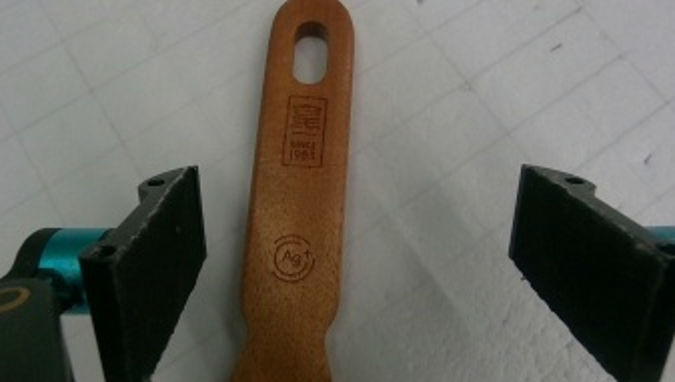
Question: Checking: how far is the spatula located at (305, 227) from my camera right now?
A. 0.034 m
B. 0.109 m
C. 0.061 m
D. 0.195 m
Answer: B.

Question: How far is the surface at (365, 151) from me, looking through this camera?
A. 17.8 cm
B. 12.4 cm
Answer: B.

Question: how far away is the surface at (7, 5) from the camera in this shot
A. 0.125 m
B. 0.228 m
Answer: A.

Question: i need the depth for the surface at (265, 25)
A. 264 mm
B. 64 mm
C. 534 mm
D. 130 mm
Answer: D.

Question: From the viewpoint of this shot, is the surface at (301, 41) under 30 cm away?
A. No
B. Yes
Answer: B.

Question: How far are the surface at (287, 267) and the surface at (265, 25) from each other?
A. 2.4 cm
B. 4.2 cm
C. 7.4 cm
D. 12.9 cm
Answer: C.

